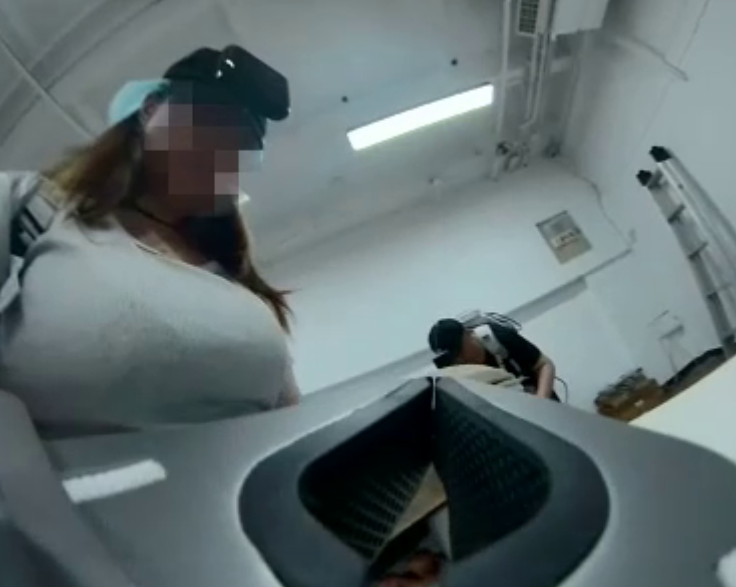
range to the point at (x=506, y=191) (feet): 9.7
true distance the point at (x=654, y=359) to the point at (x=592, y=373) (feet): 2.1
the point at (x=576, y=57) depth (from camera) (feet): 5.7
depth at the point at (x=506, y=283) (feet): 8.9
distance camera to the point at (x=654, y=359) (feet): 6.7
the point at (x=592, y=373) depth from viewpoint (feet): 7.4
